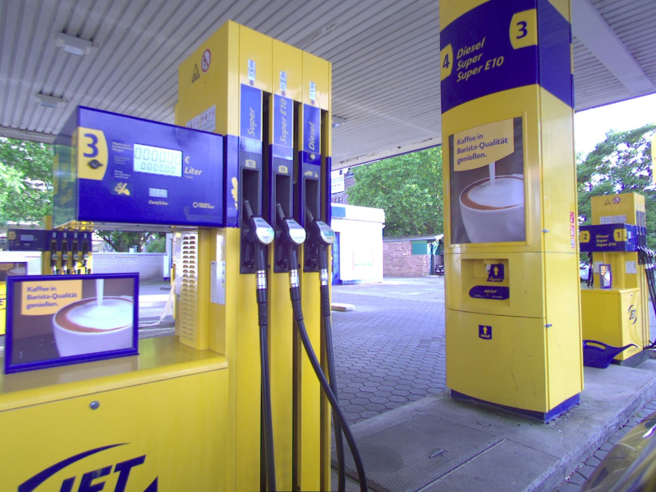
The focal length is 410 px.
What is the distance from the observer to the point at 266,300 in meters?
14.0

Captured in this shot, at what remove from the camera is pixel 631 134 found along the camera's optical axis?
23.5 metres

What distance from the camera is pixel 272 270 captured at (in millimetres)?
20205

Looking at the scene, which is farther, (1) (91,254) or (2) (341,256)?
(2) (341,256)

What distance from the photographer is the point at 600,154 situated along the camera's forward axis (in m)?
23.6

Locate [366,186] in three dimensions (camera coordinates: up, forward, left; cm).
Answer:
(566, 4038, -377)

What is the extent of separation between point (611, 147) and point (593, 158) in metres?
0.99

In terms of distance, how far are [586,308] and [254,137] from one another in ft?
18.1

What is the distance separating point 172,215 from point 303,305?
31.0ft

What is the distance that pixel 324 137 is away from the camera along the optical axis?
5.76 ft

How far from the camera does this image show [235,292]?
60.6 ft

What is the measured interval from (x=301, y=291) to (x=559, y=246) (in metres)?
7.62

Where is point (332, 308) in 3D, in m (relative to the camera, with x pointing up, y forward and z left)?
(-1.70, 11.57, -0.10)

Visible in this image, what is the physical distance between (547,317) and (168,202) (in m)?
11.7

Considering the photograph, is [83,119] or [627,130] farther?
[627,130]

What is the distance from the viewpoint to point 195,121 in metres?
1.33

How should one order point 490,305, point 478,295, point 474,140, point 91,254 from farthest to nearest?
point 478,295
point 490,305
point 91,254
point 474,140

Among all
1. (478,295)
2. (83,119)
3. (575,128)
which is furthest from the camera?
(478,295)

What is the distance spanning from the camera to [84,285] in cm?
758

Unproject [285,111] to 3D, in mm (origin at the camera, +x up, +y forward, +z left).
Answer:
(505, 1574, 168)

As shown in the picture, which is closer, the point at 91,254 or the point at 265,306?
the point at 91,254

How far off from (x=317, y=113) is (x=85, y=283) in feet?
24.1

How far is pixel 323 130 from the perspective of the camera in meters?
1.71
